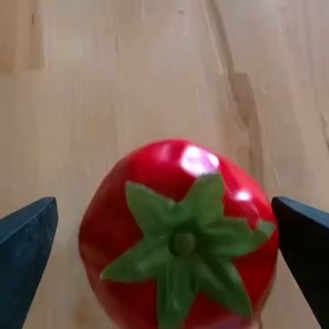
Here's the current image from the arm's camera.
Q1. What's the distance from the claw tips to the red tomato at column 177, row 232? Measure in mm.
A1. 28 millimeters

